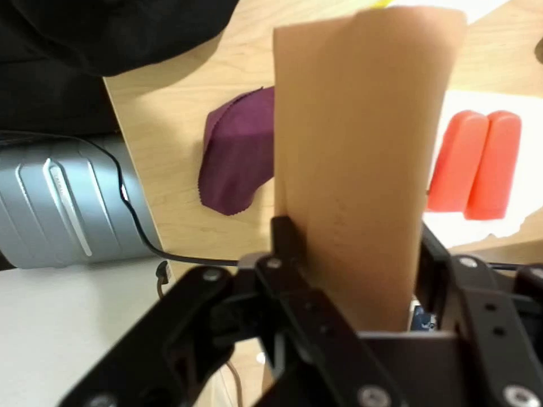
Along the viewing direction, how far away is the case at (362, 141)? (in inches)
4.7 inches
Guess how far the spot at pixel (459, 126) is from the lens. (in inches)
15.8 inches
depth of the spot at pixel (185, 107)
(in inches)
15.2 inches
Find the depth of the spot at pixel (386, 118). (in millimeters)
113 millimeters
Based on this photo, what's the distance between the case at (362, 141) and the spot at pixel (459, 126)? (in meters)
0.327 meters
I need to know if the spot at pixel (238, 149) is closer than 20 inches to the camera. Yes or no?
Yes
